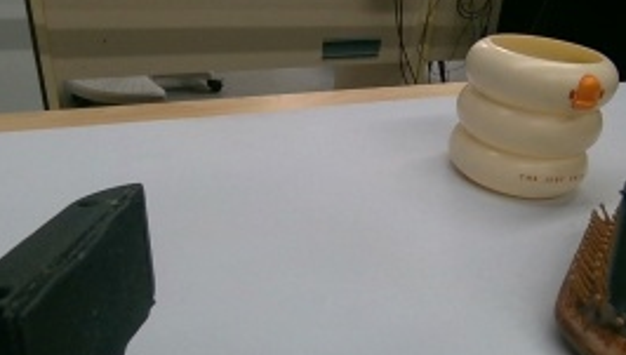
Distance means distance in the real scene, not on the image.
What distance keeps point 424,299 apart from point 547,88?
0.162m

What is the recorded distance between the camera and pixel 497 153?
35.4cm

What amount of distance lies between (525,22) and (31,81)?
132.3 centimetres

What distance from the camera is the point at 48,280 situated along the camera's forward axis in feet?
0.213

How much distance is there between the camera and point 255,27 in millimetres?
1501

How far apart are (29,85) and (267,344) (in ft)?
4.283

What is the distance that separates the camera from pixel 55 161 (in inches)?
14.20

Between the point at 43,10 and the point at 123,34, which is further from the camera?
the point at 123,34

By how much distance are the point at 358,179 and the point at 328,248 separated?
0.289ft

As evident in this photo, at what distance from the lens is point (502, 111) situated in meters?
0.343

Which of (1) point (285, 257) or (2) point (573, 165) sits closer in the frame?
(1) point (285, 257)

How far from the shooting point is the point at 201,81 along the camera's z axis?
224.6 centimetres

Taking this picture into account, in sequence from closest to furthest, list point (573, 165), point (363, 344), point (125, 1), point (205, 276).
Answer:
point (363, 344)
point (205, 276)
point (573, 165)
point (125, 1)

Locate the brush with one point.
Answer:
(603,304)

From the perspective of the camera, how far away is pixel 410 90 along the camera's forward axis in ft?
2.057

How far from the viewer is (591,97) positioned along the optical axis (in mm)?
316

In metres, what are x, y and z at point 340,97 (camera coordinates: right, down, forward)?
(0.031, -0.090, 0.577)

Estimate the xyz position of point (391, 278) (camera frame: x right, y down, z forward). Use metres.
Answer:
(0.042, 0.054, 0.274)
